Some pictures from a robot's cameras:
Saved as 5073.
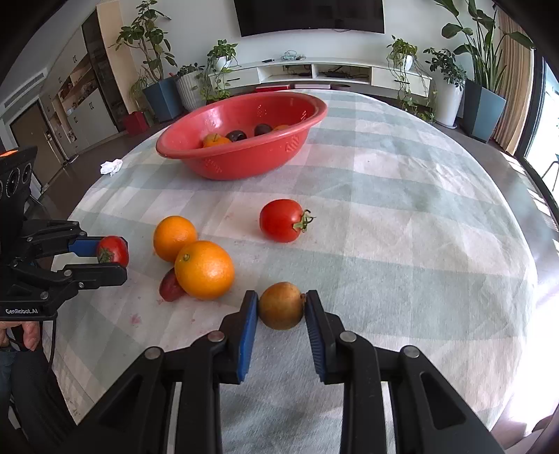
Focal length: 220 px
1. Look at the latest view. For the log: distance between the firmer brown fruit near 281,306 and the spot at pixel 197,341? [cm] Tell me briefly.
Close to 4.8 centimeters.
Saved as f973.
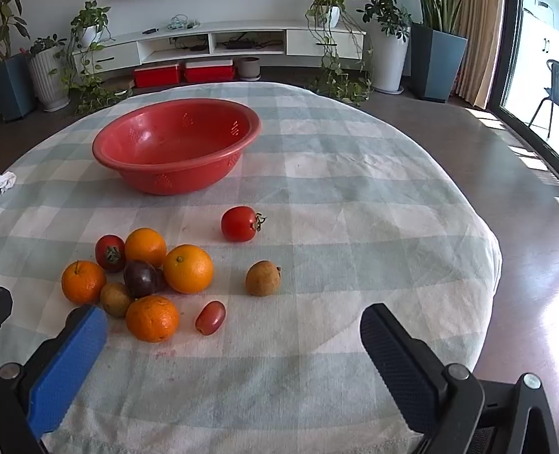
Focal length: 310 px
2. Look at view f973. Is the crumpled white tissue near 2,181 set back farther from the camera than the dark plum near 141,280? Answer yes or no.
yes
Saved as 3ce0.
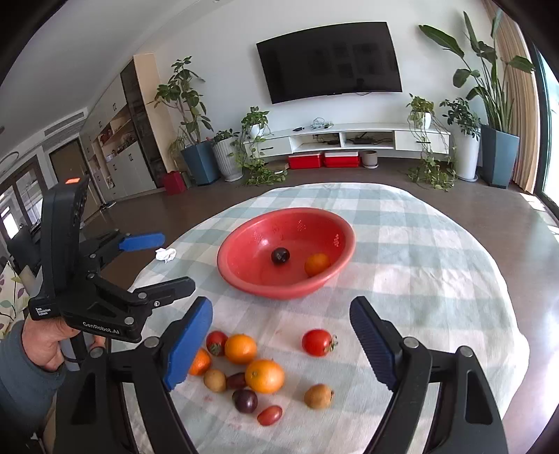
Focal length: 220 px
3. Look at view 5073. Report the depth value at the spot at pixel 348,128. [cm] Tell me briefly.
Roughly 27.0 centimeters.
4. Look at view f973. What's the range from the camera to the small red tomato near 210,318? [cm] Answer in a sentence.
It's about 20.5 centimeters away.
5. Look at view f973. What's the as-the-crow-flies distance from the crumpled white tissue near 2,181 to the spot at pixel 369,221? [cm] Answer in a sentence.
I'd say 49.2 centimeters.
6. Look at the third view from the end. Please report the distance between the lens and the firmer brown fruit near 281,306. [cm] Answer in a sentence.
The depth is 10.9 centimeters.
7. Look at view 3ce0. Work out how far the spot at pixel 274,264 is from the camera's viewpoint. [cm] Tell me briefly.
34.9 centimeters.
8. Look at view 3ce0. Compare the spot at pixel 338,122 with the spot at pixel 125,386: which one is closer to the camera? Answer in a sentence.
The spot at pixel 125,386 is nearer the lens.
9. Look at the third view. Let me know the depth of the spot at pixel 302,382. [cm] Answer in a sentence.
It's about 18.9 centimeters away.
